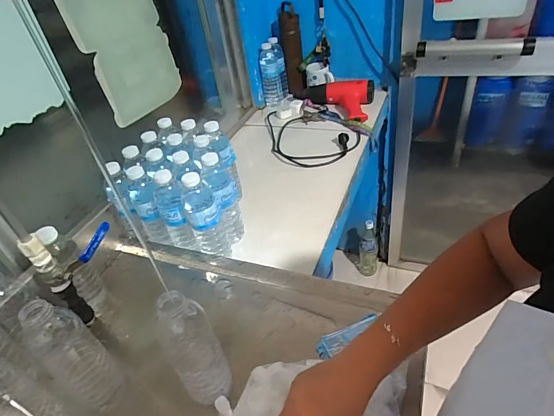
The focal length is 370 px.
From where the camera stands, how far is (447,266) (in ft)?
1.434

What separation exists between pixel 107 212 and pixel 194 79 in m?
0.812

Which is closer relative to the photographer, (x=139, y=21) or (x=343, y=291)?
(x=343, y=291)

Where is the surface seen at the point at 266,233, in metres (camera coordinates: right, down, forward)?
(-0.024, 0.055, 0.798)

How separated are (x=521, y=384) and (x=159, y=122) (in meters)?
0.784

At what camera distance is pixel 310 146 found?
3.376 ft

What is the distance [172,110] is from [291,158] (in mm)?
491

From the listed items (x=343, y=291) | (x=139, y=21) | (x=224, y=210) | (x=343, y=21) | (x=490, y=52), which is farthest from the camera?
(x=343, y=21)

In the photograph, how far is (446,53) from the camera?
3.371 ft

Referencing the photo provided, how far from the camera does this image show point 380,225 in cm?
161.0

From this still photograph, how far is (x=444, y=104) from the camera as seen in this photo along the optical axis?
223.5cm

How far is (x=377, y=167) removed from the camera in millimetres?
1423

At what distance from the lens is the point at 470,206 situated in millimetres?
1991

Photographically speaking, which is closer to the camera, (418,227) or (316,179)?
(316,179)

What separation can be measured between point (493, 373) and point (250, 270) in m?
0.448

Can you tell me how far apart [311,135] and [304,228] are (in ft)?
1.245

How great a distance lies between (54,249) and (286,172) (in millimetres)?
564

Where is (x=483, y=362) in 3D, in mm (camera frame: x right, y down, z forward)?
(165, 123, 292)

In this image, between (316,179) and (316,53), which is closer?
(316,179)

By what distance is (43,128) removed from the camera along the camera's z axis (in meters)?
0.867

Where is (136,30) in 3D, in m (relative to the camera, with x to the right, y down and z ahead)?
(-0.301, -0.380, 0.784)

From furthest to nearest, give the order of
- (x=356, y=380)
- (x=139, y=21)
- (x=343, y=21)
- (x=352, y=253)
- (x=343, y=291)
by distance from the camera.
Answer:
(x=352, y=253)
(x=343, y=21)
(x=139, y=21)
(x=343, y=291)
(x=356, y=380)

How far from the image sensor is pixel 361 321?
21.94 inches
